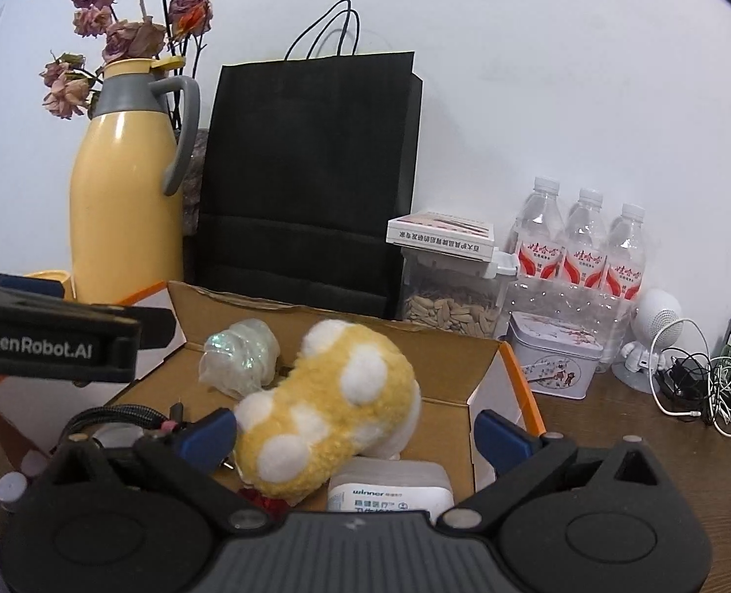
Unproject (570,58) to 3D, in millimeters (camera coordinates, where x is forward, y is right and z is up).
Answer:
(351, 271, 322)

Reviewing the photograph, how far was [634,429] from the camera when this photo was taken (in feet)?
0.941

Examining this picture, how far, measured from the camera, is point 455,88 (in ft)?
1.337

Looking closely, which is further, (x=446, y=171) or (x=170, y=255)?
(x=446, y=171)

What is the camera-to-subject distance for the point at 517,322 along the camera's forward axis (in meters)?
0.366

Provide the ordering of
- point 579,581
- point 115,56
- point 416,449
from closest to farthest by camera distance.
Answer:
point 579,581
point 416,449
point 115,56

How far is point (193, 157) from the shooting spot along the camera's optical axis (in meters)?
0.414

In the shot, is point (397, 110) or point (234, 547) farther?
point (397, 110)

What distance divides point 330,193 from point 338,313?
0.145 m

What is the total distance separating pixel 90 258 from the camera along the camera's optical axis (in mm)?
293

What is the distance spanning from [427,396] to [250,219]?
0.915ft

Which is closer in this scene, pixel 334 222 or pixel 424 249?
pixel 424 249

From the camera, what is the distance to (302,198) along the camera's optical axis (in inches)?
15.21

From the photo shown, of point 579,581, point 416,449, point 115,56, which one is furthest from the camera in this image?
point 115,56

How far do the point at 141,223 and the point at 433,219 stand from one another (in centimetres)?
30.0

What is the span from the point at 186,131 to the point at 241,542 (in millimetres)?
347

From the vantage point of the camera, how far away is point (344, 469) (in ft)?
0.539

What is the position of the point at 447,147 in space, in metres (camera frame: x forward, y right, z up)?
(0.435, 0.106, 0.192)

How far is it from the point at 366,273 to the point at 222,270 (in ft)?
0.612

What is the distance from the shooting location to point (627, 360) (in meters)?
0.401

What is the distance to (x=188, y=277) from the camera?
1.454 ft

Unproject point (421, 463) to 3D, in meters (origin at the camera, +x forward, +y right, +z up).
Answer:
(0.176, 0.030, -0.087)

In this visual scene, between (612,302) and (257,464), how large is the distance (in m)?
0.432
